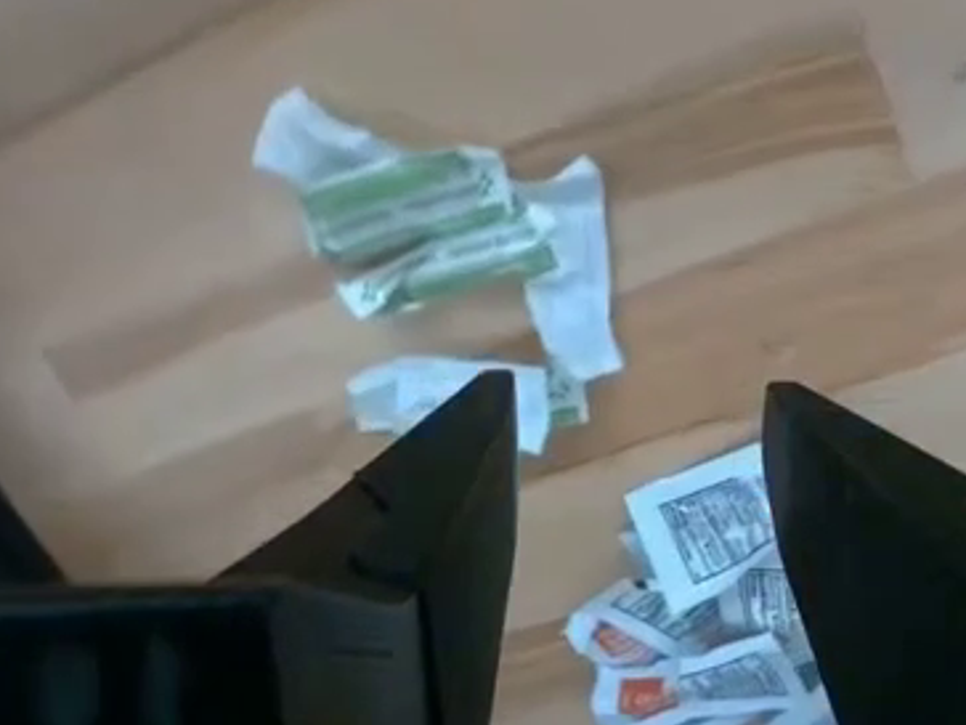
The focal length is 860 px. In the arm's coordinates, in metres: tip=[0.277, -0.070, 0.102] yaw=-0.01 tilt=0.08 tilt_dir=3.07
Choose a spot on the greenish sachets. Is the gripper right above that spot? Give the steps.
Greenish sachets: pixel (423, 237)
Going straight down, the gripper lands at: (647, 206)
Error right in the image ≈ -0.055 m
Error up in the image ≈ -0.010 m
Image right, in the arm's axes = (cos(yaw), sin(yaw)) = (cos(-0.01), sin(-0.01)) = (1.000, -0.010)
Image up, in the arm's axes = (-sin(yaw), cos(yaw)) = (0.010, 1.000)
Move = error right × image right + error up × image up = -0.055 × (1.000, -0.010) + (-0.010) × (0.010, 1.000) = (-0.055, -0.009) m
Target = tip + move = (0.277, -0.070) + (-0.055, -0.009) = (0.222, -0.079) m
Distance to move = √((-0.055)² + (-0.009)²) = 0.056 m
Lined up (within 0.02 m)? 0.056 ≥ 0.02, so no
